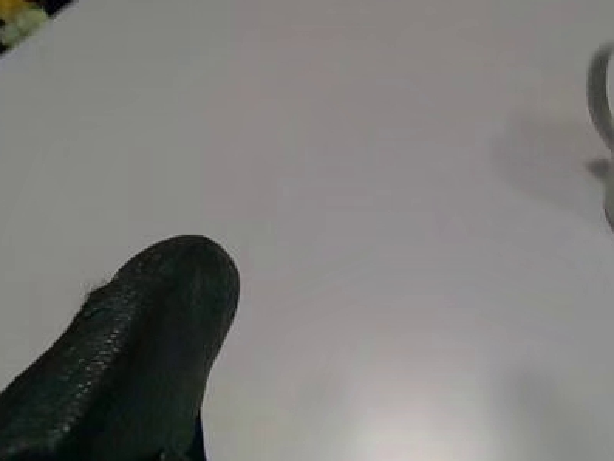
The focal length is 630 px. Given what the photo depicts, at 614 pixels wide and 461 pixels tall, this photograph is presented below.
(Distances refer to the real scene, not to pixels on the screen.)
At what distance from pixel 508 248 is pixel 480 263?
0.016 metres

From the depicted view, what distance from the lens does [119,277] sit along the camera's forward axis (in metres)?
0.085

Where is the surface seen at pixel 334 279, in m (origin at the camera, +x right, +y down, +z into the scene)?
(0.012, 0.021, 0.278)

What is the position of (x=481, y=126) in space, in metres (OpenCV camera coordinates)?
(0.101, -0.061, 0.357)

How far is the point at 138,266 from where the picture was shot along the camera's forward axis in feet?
0.286

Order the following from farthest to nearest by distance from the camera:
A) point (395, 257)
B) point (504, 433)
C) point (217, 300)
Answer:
point (395, 257), point (504, 433), point (217, 300)

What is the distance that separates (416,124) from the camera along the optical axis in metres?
0.368

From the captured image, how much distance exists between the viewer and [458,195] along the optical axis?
0.313m

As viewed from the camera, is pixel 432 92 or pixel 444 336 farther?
pixel 432 92

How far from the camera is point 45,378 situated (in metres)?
0.068

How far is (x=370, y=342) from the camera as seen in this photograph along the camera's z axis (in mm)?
247

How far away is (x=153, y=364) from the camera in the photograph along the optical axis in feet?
0.243

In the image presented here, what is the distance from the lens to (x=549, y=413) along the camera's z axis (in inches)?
8.33

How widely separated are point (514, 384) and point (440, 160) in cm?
14.8

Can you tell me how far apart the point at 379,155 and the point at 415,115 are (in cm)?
4.6

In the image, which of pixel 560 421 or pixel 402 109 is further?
pixel 402 109

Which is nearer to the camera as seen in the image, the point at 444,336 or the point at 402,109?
the point at 444,336

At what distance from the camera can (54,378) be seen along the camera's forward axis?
0.221ft

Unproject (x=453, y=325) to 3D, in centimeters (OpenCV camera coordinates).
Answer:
(5.9, 3.8, 24.8)

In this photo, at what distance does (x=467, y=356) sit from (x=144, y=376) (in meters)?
0.184

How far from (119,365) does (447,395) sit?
17.6 cm

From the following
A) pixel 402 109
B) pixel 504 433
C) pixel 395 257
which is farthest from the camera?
pixel 402 109
